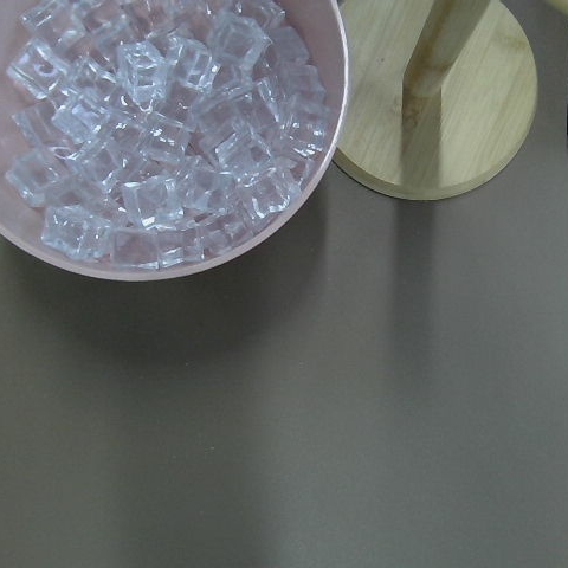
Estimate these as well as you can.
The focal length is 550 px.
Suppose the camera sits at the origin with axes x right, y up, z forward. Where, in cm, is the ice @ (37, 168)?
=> (-13.9, 6.0, 28.9)
